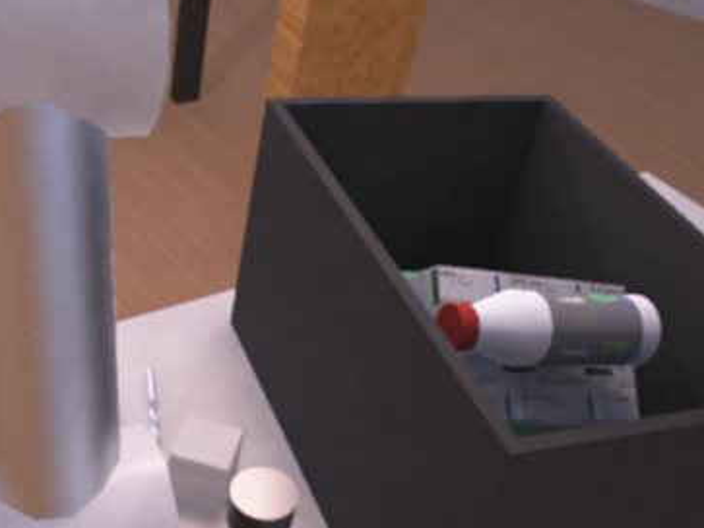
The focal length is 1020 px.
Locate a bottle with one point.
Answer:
(555,329)

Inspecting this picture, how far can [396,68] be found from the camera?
230.3 centimetres

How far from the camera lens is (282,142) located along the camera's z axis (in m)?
0.76

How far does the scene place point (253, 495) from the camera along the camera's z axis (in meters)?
0.44

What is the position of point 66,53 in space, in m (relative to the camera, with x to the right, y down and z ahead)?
(-0.123, -0.091, 0.440)

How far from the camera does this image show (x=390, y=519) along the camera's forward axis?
2.099 feet

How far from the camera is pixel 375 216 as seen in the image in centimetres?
88.6

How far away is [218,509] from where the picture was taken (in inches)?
28.52

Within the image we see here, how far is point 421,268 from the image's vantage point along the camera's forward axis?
94.6 centimetres

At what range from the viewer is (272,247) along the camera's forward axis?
796 millimetres

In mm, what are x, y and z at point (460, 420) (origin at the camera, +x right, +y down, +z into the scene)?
(58, 84, 554)

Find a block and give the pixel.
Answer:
(204,462)
